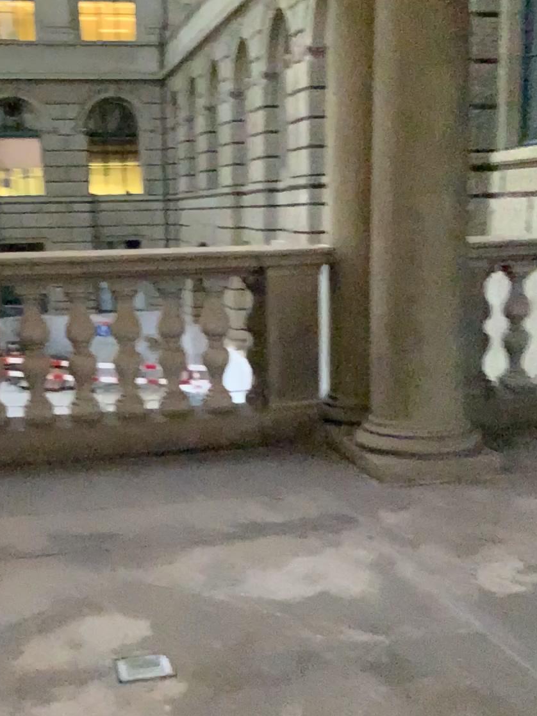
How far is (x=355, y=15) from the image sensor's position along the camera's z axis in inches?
193

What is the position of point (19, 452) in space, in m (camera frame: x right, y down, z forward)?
(-1.19, 0.45, 4.81)

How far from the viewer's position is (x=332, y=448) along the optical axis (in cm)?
498

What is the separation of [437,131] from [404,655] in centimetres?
237

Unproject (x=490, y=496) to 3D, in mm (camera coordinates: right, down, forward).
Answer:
(916, 573, 4231)

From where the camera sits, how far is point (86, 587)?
3.30 m

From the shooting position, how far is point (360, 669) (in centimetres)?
267

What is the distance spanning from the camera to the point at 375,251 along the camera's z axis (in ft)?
14.9

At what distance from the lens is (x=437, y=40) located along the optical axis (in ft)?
14.0

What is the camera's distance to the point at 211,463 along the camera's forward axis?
4842 millimetres

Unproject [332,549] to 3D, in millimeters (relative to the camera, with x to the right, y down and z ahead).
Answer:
(228, 686, 3641)

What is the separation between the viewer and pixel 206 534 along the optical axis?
12.5 ft

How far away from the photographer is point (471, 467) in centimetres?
460
